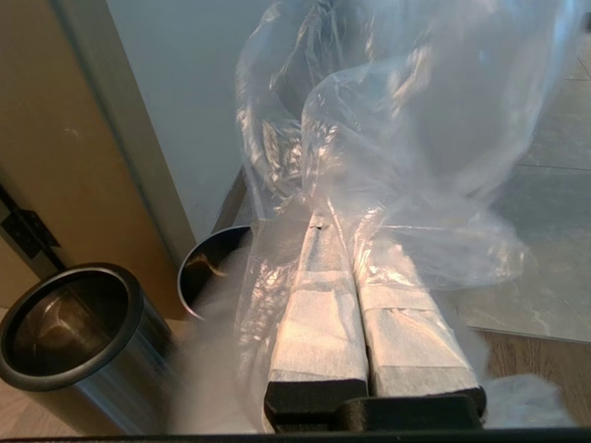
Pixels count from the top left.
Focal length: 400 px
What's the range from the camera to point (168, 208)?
700 mm

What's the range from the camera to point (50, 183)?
662 mm

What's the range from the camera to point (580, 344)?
803 mm

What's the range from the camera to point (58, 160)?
616 mm

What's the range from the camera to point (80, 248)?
787 mm

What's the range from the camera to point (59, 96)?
525 mm

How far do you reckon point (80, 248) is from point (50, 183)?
170 mm

